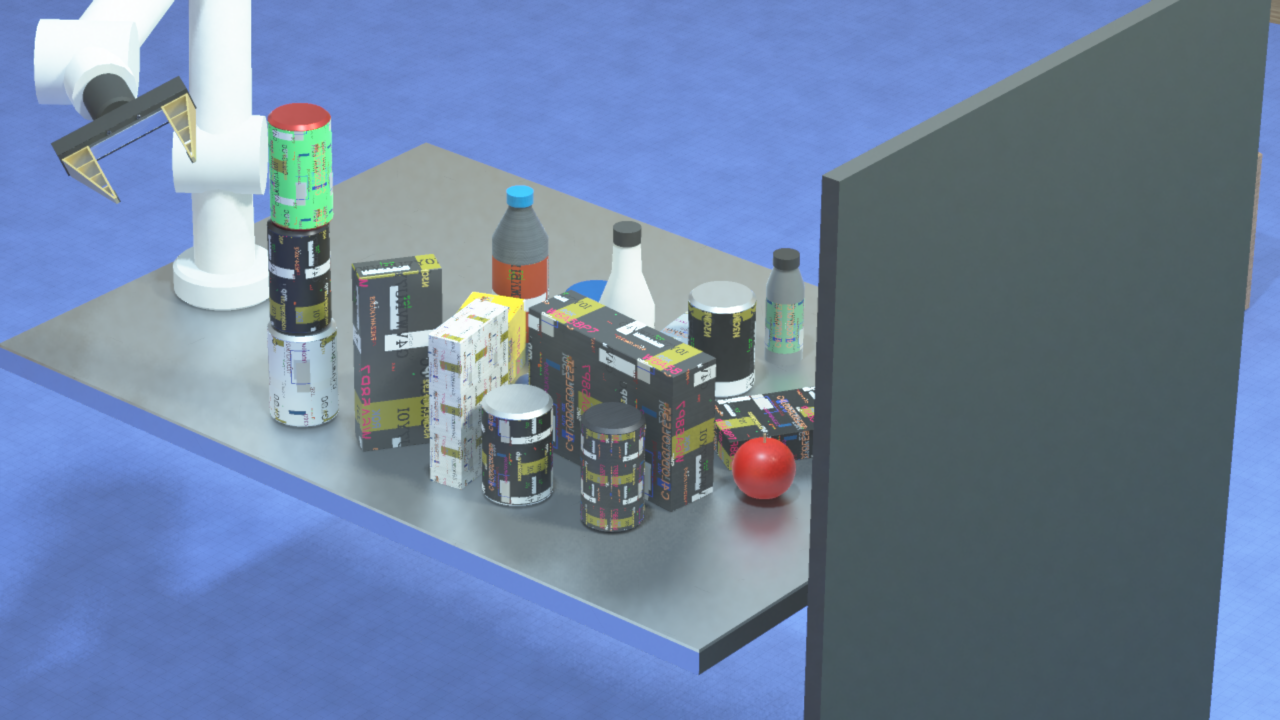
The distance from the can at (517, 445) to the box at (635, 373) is 14 cm.
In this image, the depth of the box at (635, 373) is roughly 439 cm.
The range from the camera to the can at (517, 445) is 439 cm.
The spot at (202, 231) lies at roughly 481 cm from the camera.
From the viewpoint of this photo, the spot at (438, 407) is 443 cm away.
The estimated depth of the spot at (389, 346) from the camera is 448 cm.
